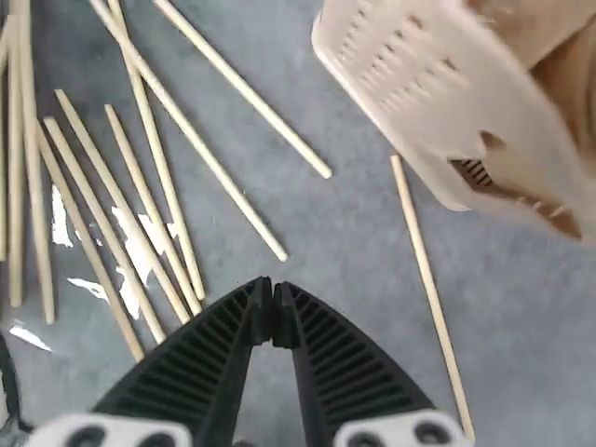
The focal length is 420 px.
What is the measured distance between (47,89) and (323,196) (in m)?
0.170

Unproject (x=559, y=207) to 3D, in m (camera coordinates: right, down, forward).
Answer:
(0.081, -0.005, 0.135)

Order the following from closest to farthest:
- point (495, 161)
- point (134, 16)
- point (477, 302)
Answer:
point (495, 161)
point (134, 16)
point (477, 302)

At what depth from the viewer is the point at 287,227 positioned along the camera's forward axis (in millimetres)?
256

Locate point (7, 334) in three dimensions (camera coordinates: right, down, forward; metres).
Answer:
(-0.185, 0.068, 0.259)

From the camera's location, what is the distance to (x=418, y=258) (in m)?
0.259

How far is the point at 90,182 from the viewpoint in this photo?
9.76 inches

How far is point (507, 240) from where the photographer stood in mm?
262

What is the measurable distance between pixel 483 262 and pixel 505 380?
0.265 feet

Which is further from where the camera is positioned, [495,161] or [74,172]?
[74,172]

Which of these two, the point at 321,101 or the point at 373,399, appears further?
the point at 321,101

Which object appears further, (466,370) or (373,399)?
(466,370)

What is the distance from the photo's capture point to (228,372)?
9.2cm

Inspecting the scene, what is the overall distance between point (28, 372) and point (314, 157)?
22.3 centimetres

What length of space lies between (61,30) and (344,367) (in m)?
0.249

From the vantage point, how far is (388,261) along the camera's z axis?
0.857 feet

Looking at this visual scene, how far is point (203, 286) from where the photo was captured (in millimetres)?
260

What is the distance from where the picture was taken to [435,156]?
0.674 ft

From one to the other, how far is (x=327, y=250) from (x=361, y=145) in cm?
6.7

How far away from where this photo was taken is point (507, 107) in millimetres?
107

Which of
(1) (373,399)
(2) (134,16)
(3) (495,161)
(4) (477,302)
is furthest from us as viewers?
(4) (477,302)

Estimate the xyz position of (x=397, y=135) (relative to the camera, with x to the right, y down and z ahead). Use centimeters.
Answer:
(5.1, -5.1, 24.0)
